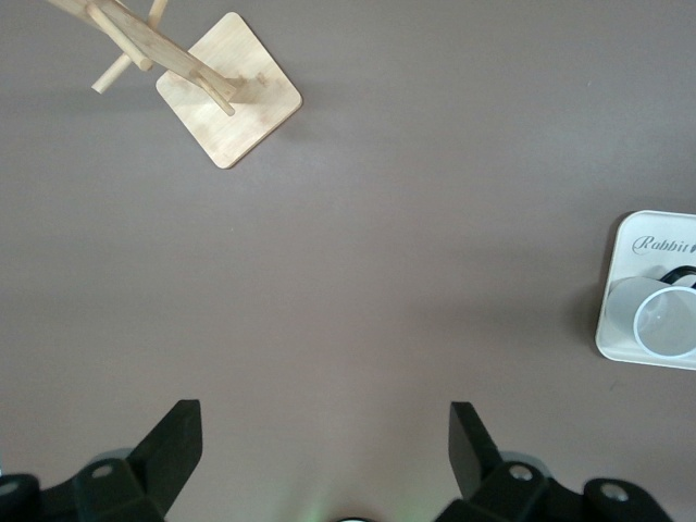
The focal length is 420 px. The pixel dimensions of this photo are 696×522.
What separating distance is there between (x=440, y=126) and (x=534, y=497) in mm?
570

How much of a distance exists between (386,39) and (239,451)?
68.9 cm

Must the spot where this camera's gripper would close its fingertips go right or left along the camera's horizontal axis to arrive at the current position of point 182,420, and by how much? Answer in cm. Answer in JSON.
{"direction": "left", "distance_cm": 4.4}

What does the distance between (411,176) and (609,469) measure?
554 mm

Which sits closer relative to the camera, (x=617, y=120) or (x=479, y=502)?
(x=479, y=502)

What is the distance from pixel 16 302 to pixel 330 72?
0.643m

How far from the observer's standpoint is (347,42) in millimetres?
593

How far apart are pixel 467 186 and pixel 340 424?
42.5 cm

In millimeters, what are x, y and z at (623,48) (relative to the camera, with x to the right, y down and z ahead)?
(366, -292, 561)

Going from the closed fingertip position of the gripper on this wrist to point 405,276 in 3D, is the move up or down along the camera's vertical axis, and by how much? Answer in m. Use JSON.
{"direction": "up", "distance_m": 0.045}

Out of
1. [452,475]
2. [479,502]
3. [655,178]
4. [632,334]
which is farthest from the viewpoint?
[452,475]

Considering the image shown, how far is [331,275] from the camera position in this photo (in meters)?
0.649

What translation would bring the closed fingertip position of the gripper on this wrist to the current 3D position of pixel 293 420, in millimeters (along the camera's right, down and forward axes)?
(-86, 193, 530)

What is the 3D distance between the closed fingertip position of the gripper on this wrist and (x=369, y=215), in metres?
0.486

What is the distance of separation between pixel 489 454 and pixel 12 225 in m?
0.831

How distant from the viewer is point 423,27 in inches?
22.86

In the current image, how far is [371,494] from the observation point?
704 mm

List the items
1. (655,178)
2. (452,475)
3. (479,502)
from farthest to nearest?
(452,475) → (655,178) → (479,502)

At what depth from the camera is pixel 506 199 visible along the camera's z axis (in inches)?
23.92

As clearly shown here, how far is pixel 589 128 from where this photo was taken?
0.582 metres

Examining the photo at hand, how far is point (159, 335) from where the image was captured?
2.270ft

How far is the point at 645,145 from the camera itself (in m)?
0.578

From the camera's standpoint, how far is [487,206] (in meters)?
0.612

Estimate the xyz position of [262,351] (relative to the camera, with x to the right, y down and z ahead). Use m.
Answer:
(-0.143, 0.139, 0.680)

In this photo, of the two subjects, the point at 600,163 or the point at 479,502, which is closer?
the point at 479,502

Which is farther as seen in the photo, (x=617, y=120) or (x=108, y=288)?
(x=108, y=288)

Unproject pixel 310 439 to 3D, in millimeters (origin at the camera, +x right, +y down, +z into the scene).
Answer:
(-68, 289, 698)
